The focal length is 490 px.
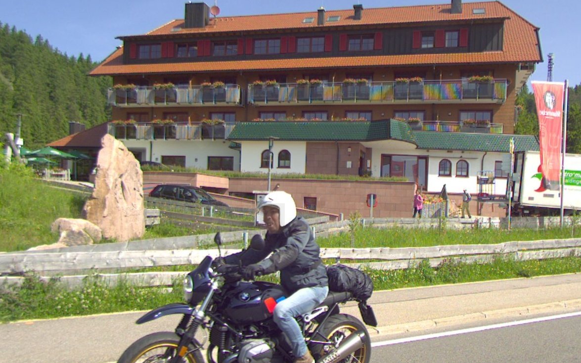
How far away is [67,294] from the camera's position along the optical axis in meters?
6.53

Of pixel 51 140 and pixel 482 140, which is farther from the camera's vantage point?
pixel 51 140

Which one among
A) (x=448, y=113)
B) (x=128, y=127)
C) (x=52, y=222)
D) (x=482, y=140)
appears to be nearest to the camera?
(x=52, y=222)

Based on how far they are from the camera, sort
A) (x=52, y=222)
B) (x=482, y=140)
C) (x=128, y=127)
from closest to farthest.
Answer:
(x=52, y=222) < (x=482, y=140) < (x=128, y=127)

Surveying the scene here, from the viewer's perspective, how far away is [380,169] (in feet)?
117

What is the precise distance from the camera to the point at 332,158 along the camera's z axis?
32814 millimetres

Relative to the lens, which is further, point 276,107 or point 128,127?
point 128,127

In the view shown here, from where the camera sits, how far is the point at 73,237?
9.00m

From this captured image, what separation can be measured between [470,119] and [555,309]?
30.0 metres

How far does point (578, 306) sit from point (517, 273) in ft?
8.65

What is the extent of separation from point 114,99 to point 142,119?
3.21 meters

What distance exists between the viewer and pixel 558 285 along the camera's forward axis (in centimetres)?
917

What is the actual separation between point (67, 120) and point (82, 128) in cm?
180

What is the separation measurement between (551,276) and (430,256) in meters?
2.80

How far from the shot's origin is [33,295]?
20.5 feet

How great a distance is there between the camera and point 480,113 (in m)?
41.6

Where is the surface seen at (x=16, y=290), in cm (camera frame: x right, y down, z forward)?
(-340, 132, 623)

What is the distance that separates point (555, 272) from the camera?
35.1ft

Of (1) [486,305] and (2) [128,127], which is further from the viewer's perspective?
(2) [128,127]

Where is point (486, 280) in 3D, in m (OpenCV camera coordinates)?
(3.90, 1.87, 9.33)

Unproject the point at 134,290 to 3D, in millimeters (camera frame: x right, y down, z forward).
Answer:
(-2153, 1458, 6826)

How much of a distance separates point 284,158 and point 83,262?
27648mm

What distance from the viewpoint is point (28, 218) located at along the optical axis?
33.0 ft
